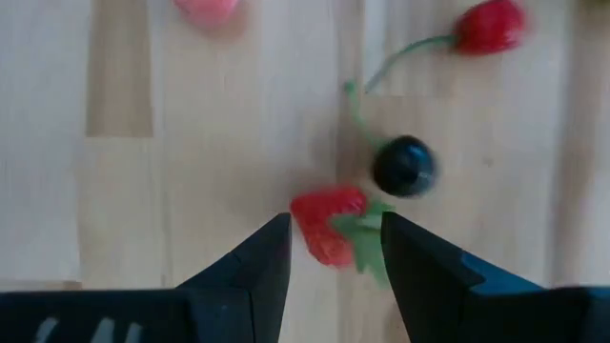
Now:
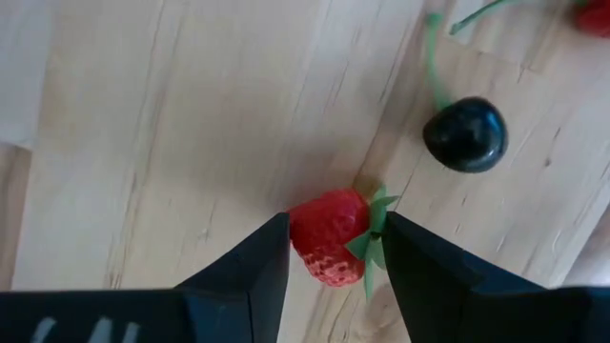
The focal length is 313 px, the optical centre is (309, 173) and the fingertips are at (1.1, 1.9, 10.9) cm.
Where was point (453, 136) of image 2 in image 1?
[392, 171]
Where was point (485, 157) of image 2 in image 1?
[423, 180]
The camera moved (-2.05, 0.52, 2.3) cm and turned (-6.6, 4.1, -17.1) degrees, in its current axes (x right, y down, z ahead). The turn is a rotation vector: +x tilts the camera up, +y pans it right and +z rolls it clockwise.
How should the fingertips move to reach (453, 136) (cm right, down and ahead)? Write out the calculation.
Match in image 1: (392, 171)
Lens distortion: small
Corrected for the turn = (392, 171) rotated by (6.6, -4.1, 17.1) degrees = (371, 157)
Disparity in x = 371 - 453 = -82 px
Pixels from centre = 371 - 309 = 62 px
Depth = (focal length * move right - pixels from centre * move ahead) / disparity = (313 * (-2.05) - 62 * 2.3) / (-82) = (-641.65 - 142.6) / (-82) = -784.25 / (-82) = 9.6 cm
Right of the camera = (x - centre x) * depth / focal length = (453 - 309) * 9.6 / 313 = 4.4 cm
Down from the camera = (y - centre y) * depth / focal length = (136 - 173) * 9.6 / 313 = -1.1 cm
Offset = (right, down, depth) - fingertips = (4.4, -1.1, 9.6) - (1.1, 1.9, 10.9) = (3.3, -3.0, -1.3) cm
Is that point where the fingertips would close? no
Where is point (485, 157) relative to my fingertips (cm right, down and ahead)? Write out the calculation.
Match in image 1: (423, 180)
Lens distortion: small
Corrected for the turn = (423, 180) rotated by (6.6, -4.1, 17.1) degrees = (397, 174)
Disparity in x = 397 - 485 = -88 px
Pixels from centre = 397 - 309 = 88 px
Depth = (focal length * move right - pixels from centre * move ahead) / disparity = (313 * (-2.05) - 88 * 2.3) / (-88) = (-641.65 - 202.4) / (-88) = -844.05 / (-88) = 9.6 cm
Right of the camera = (x - centre x) * depth / focal length = (485 - 309) * 9.6 / 313 = 5.4 cm
Down from the camera = (y - centre y) * depth / focal length = (157 - 173) * 9.6 / 313 = -0.5 cm
Offset = (right, down, depth) - fingertips = (5.4, -0.5, 9.6) - (1.1, 1.9, 10.9) = (4.3, -2.4, -1.3) cm
Is that point where the fingertips would close? no
